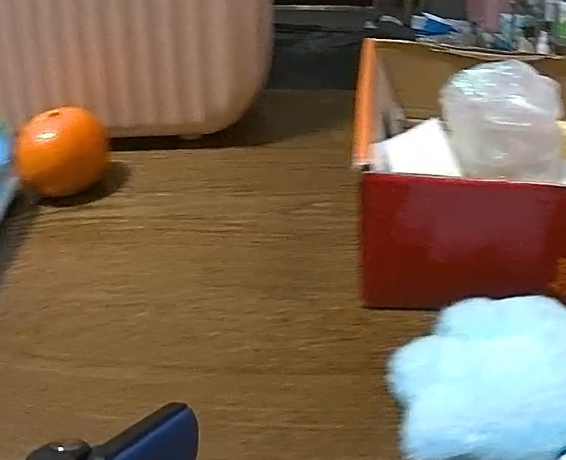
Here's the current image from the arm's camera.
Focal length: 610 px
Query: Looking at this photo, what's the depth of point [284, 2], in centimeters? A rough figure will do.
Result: From the viewpoint of this photo, point [284, 2] is 458 cm away.
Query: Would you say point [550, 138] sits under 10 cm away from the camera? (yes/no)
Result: No
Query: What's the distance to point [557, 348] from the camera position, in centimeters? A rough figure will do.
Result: The depth at point [557, 348] is 19 cm.
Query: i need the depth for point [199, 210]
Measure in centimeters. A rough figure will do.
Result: The camera sees point [199, 210] at a depth of 37 cm.
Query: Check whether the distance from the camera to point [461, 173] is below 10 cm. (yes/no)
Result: No
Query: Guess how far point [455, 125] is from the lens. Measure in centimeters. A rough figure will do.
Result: The range from the camera to point [455, 125] is 28 cm.
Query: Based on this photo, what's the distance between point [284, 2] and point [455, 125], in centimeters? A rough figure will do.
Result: The segment joining point [284, 2] and point [455, 125] has a length of 464 cm.
